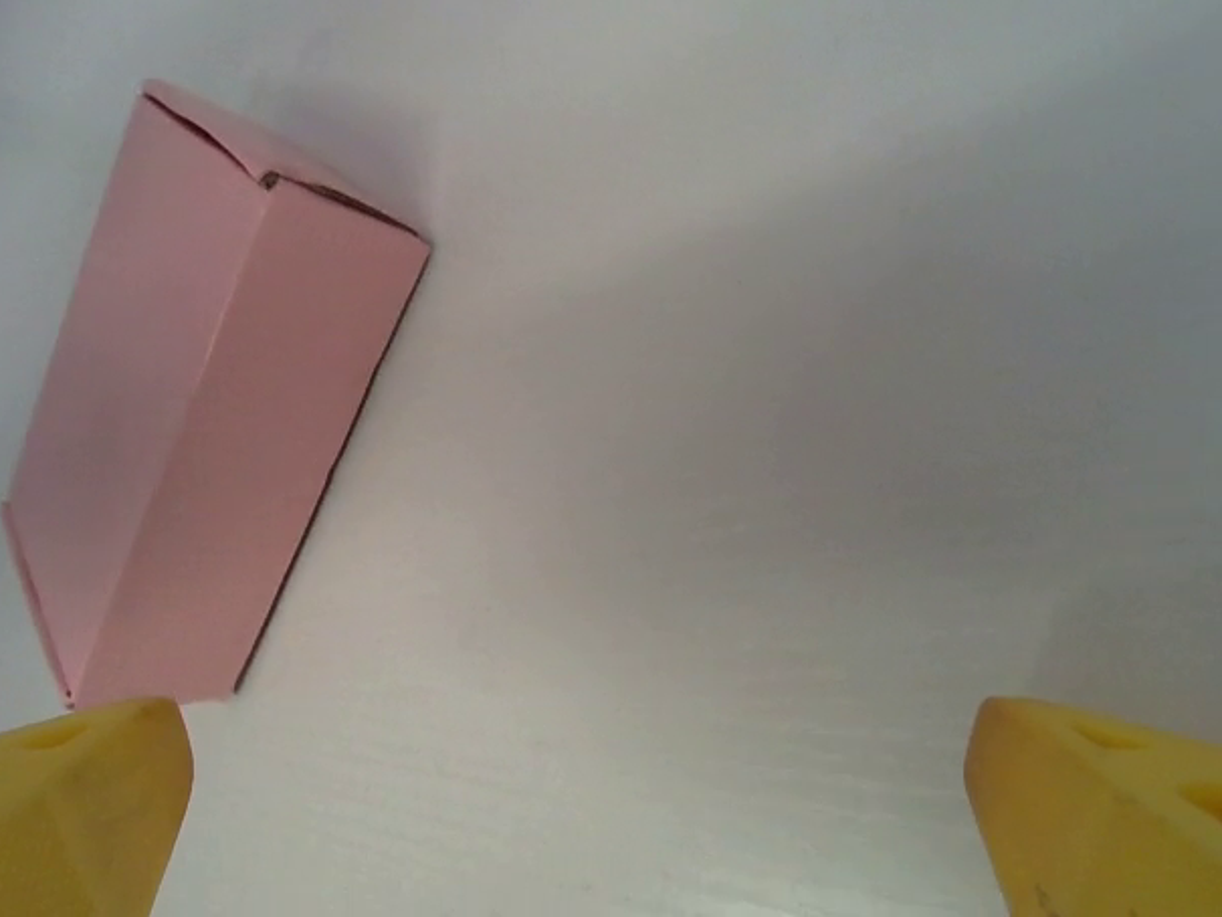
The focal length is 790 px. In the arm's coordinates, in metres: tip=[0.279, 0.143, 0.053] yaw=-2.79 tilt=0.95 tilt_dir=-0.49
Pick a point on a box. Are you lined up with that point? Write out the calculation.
Box: at (213, 433)
Going straight down, the gripper lands at: (760, 696)
Gap right in the picture ≈ -0.118 m
Gap up in the picture ≈ 0.052 m
Picture right, in the arm's axes = (cos(yaw), sin(yaw)) = (cos(-2.79), sin(-2.79)) = (-0.939, -0.344)
Picture up, in the arm's axes = (-sin(yaw), cos(yaw)) = (0.344, -0.939)
Move = gap right · picture right + gap up · picture up = -0.118 · (-0.939, -0.344) + 0.052 · (0.344, -0.939) = (0.129, -0.008) m
New position = tip + move = (0.279, 0.143) + (0.129, -0.008) = (0.408, 0.135) m
Distance to move = √(0.129² + (-0.008)²) = 0.129 m
Lined up (within 0.02 m)? 0.129 ≥ 0.02, so no
